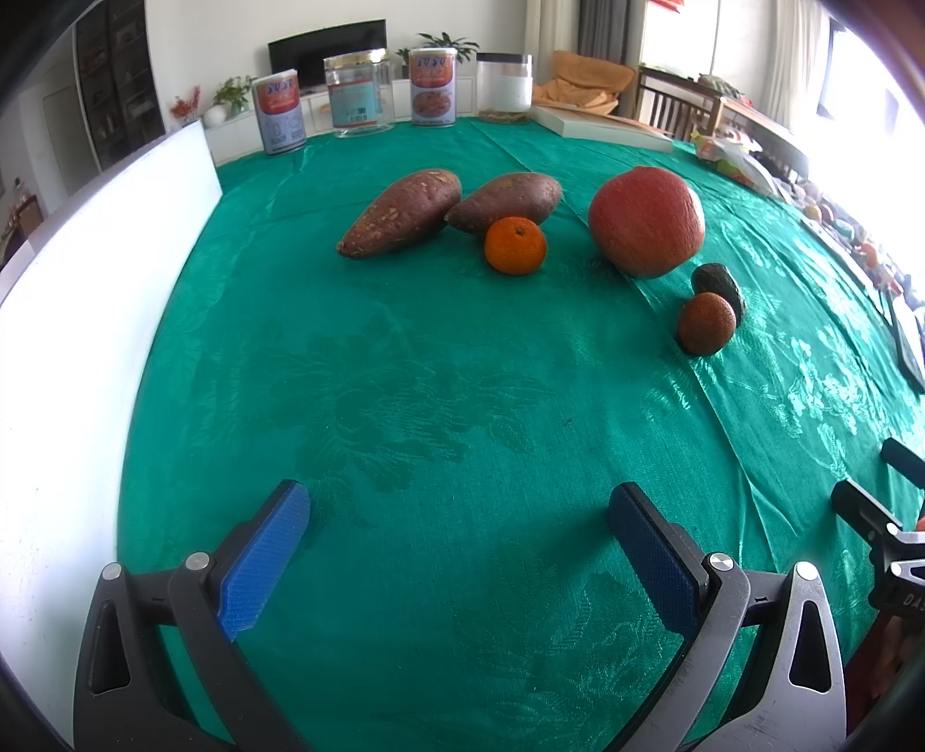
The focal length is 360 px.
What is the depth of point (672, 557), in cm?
6.8
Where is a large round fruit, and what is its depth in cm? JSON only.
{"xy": [647, 228], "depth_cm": 14.8}
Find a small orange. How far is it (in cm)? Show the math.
Position in the image: (515, 244)
Endpoints: (484, 243), (546, 248)
Span in the image = √((546 - 484)² + (248 - 243)²) = 62 px
Real span ≈ 3.1 cm
Distance from the camera = focal length · real span / span in the image = 360 · 3.1 / 62 = 18.0 cm
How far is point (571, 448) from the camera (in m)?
0.124
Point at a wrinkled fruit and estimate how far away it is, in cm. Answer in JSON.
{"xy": [708, 319], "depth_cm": 13.4}
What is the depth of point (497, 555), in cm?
10.2
